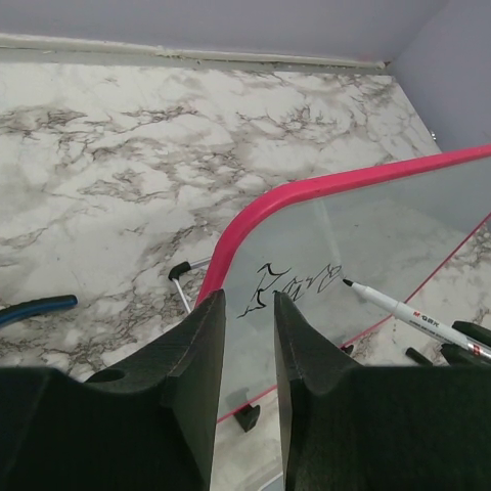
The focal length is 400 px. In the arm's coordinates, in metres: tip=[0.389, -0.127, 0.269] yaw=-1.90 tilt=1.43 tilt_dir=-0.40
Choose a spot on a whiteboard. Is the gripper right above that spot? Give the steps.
Whiteboard: pixel (383, 234)
Going straight down, the gripper lands at: (120, 406)
Gap right in the picture ≈ 0.091 m
Gap up in the picture ≈ 0.066 m
Picture right, in the arm's axes = (cos(yaw), sin(yaw)) = (cos(-1.90), sin(-1.90)) = (-0.323, -0.946)
Picture up, in the arm's axes = (-sin(yaw), cos(yaw)) = (0.946, -0.323)
Move = gap right × picture right + gap up × picture up = 0.091 × (-0.323, -0.946) + 0.066 × (0.946, -0.323) = (0.033, -0.107) m
New position = tip + move = (0.389, -0.127) + (0.033, -0.107) = (0.422, -0.234) m
Distance to move = √(0.033² + (-0.107)²) = 0.112 m
Lined up (within 0.02 m)? 0.112 ≥ 0.02, so no
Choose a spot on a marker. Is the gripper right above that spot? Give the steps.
Marker: pixel (438, 329)
Going straight down, the gripper lands at: (120, 406)
Gap right in the picture ≈ 0.132 m
Gap up in the picture ≈ 0.019 m
Picture right, in the arm's axes = (cos(yaw), sin(yaw)) = (cos(-1.90), sin(-1.90)) = (-0.323, -0.946)
Picture up, in the arm's axes = (-sin(yaw), cos(yaw)) = (0.946, -0.323)
Move = gap right × picture right + gap up × picture up = 0.132 × (-0.323, -0.946) + 0.019 × (0.946, -0.323) = (-0.025, -0.131) m
New position = tip + move = (0.389, -0.127) + (-0.025, -0.131) = (0.364, -0.258) m
Distance to move = √((-0.025)² + (-0.131)²) = 0.133 m
Lined up (within 0.02 m)? 0.133 ≥ 0.02, so no
